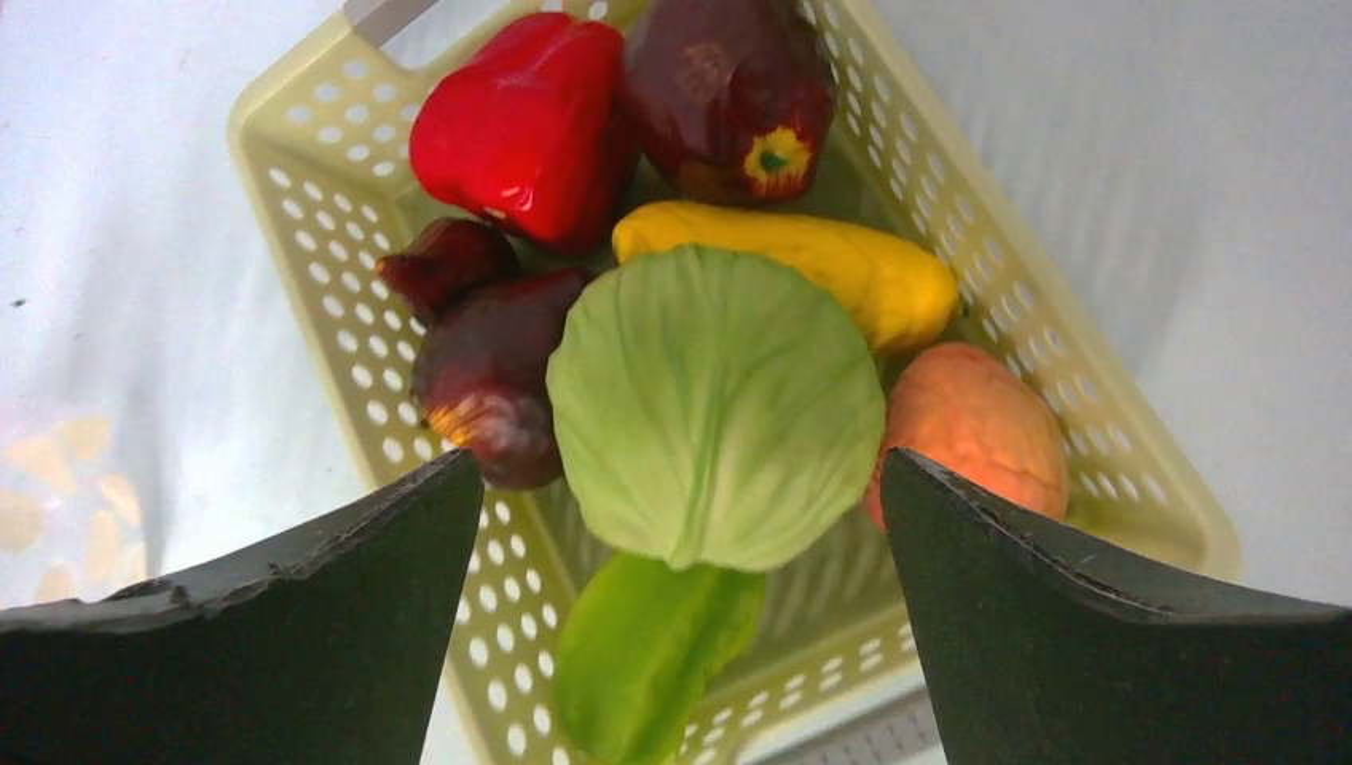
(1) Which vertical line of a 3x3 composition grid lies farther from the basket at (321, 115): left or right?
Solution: right
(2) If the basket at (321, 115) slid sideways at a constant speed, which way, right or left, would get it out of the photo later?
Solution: right
